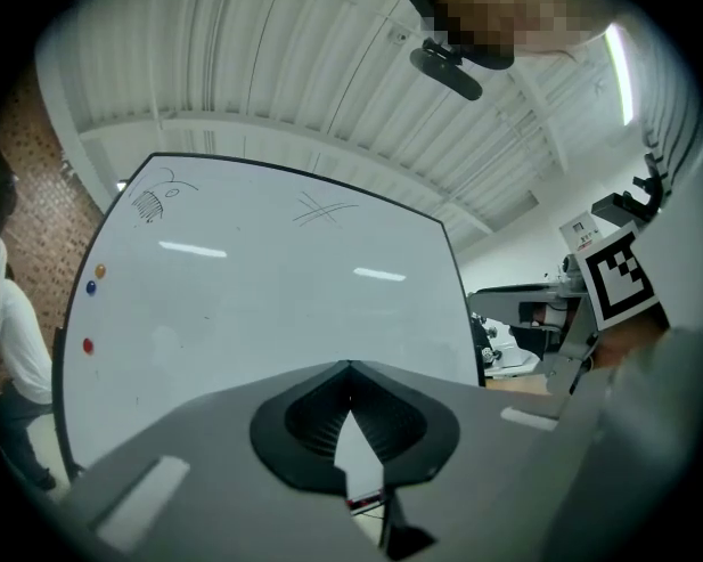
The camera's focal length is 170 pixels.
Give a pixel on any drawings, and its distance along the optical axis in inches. (324,211), 18.8 inches
